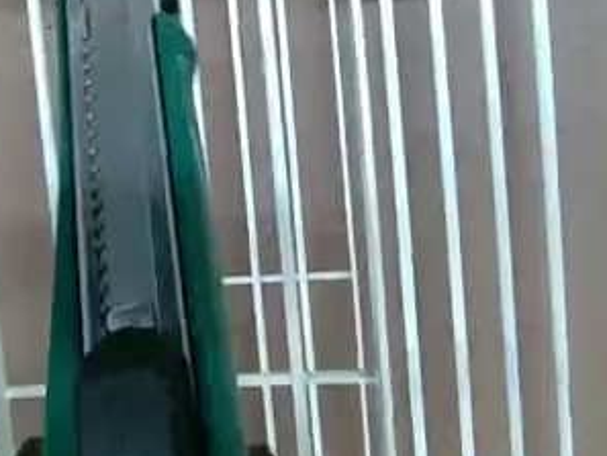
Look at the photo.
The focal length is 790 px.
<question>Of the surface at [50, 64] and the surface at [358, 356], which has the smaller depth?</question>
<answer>the surface at [50, 64]</answer>
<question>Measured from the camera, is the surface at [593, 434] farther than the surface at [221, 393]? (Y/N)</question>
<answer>Y</answer>
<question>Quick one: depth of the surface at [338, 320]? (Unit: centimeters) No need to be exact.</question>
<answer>35 centimetres</answer>
